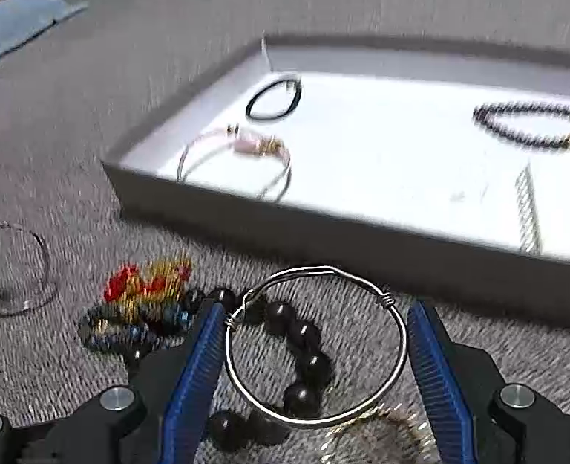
For point (447, 420) versus point (223, 423), closer to the camera is point (447, 420).
The z-distance from the camera to point (46, 396) is 17.9 cm.
The camera sees point (282, 44) at a depth of 36.1 cm.
The segment joining point (282, 44) and point (46, 396) has a length of 31.3 cm.
Point (380, 180) appears at a camera distance of 24.7 cm.
The range from the camera to point (350, 166) is 26.3 cm.
Looking through the camera, point (546, 80) is about 26.5 cm away.
